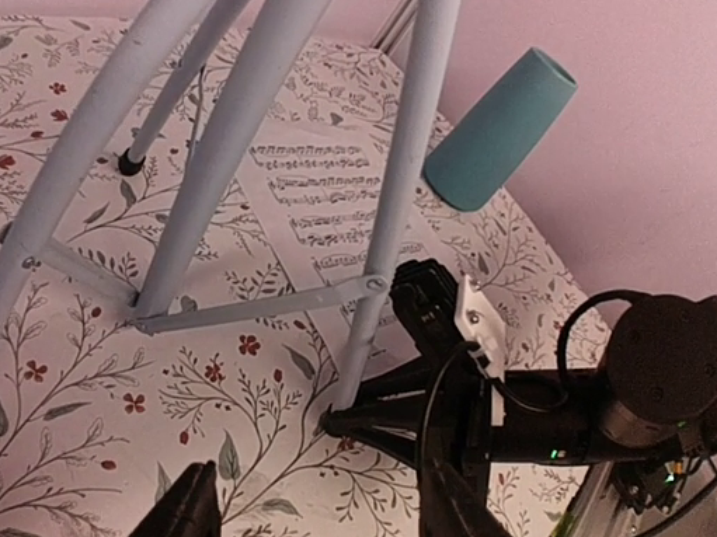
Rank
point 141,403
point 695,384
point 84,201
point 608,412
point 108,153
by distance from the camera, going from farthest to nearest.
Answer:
point 108,153
point 84,201
point 141,403
point 608,412
point 695,384

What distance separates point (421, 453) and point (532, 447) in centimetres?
6.1

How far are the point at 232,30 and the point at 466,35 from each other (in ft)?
1.350

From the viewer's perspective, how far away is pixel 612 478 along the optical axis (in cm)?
46.1

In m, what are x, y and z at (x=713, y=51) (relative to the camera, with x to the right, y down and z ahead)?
(0.516, -0.297, 0.507)

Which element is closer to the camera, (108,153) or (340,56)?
(108,153)

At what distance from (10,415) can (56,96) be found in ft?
0.943

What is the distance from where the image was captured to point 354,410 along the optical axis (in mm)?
286

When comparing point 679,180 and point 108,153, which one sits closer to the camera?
point 108,153

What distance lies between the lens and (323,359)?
35.3 cm

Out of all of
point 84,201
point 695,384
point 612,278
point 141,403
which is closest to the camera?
point 695,384

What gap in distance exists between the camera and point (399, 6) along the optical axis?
2.564 ft

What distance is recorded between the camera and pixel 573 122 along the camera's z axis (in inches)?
26.83

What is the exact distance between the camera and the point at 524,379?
0.833 feet

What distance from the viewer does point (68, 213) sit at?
11.68 inches

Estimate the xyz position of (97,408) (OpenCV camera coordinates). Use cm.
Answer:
(-14.8, 8.3, 23.9)

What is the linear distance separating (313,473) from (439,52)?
259mm

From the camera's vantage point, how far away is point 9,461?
192 millimetres

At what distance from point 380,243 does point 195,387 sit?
166 millimetres

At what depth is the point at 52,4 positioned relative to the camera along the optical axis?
398 millimetres

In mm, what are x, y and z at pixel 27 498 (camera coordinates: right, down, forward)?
(-169, 124, 188)

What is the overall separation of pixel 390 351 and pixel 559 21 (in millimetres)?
599

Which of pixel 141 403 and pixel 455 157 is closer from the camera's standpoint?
pixel 141 403
